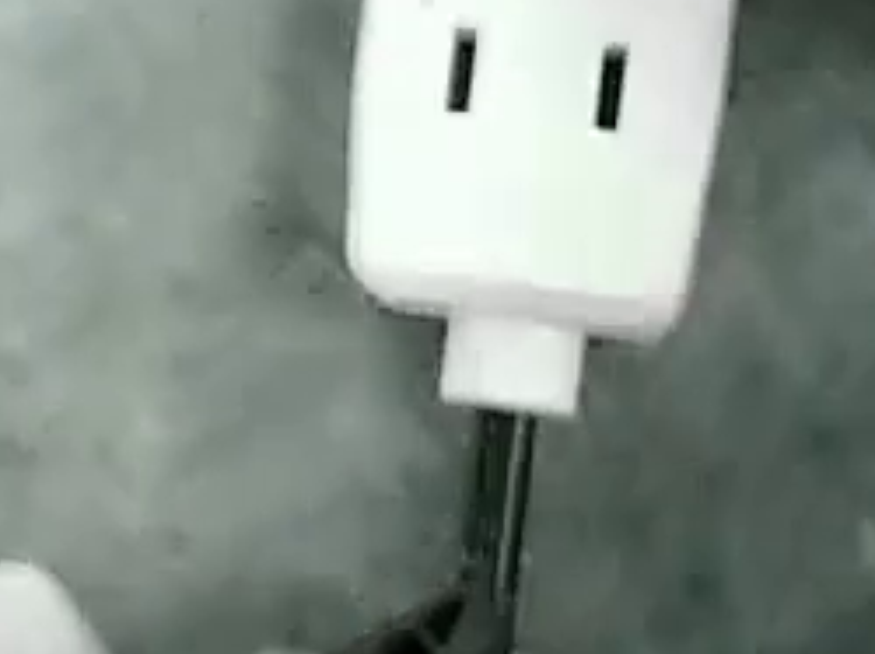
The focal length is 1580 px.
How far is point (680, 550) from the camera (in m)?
0.14
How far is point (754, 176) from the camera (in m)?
0.14
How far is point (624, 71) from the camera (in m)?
0.13
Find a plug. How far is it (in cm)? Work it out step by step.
Location: (544, 36)
Opposite edges: (357, 40), (726, 81)
Apparent size = sqrt((726 - 357)**2 + (81 - 40)**2) = 371 px
Actual size ~ 3.1 cm
Depth = focal length * actual size / apparent size = 1580 * 3.1 / 371 = 13.2 cm
